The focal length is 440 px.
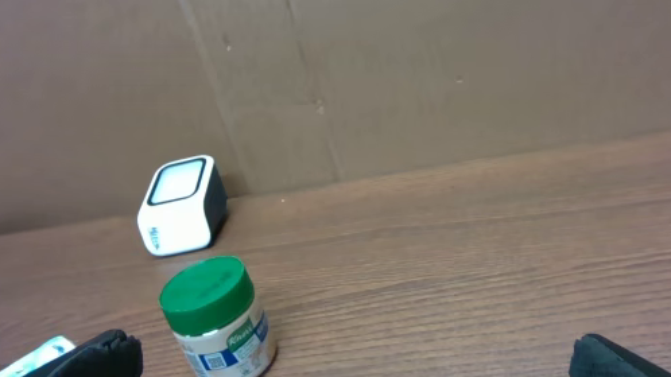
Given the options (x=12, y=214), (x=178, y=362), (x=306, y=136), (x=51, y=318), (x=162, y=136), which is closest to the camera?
(x=178, y=362)

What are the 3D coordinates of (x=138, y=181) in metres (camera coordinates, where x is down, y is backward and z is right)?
(-0.012, -0.742, -0.324)

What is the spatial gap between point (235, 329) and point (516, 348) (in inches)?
7.97

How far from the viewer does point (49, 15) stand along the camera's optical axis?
63.8 cm

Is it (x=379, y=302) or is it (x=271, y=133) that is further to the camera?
(x=271, y=133)

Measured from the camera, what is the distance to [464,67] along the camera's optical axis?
0.553 metres

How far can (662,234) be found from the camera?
36.3cm

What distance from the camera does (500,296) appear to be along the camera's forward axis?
35.2cm

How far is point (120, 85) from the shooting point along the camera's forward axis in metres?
0.665

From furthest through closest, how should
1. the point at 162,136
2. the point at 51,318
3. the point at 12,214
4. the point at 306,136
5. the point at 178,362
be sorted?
the point at 12,214
the point at 162,136
the point at 306,136
the point at 51,318
the point at 178,362

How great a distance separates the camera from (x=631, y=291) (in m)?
0.318

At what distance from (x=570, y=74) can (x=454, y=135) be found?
16.2 cm

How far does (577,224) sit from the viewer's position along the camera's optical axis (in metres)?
0.412

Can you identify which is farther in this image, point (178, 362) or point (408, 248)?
point (408, 248)

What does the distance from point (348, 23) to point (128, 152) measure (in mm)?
412

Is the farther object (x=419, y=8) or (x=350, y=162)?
(x=350, y=162)

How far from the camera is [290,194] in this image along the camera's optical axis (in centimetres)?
66.4

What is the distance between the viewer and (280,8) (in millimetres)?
566

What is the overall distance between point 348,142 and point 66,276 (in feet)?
1.392

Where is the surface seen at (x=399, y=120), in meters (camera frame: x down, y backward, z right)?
(-0.094, -0.602, 0.089)

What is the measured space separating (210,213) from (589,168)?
18.66 inches

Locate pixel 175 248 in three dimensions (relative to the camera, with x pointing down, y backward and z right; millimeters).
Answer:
(77, -569, -202)

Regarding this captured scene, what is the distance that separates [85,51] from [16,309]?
0.359 m
